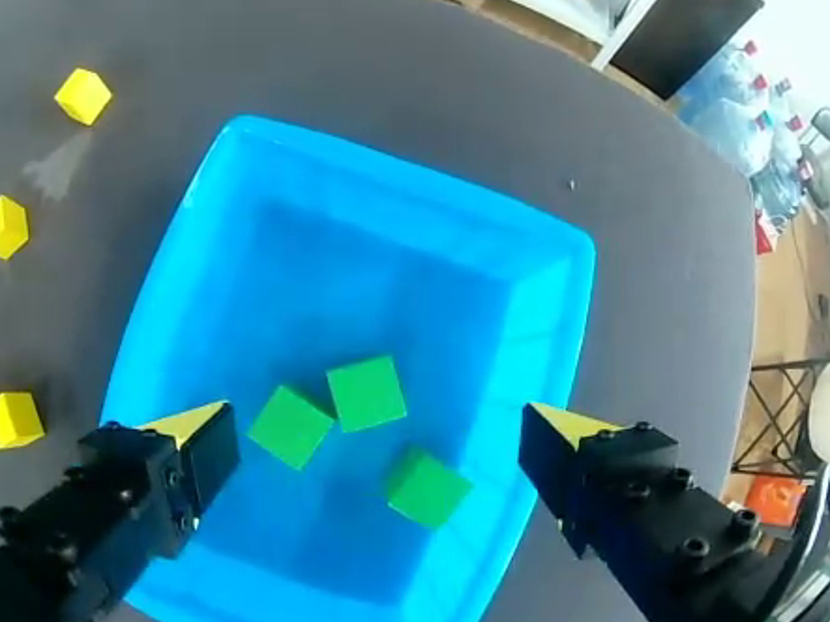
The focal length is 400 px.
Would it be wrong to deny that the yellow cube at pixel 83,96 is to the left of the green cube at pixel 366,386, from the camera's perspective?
yes
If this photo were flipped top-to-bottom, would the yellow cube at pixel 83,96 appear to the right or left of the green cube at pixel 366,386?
left
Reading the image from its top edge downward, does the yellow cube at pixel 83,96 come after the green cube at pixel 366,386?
no
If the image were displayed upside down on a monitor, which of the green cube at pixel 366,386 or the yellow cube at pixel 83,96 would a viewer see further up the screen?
the green cube
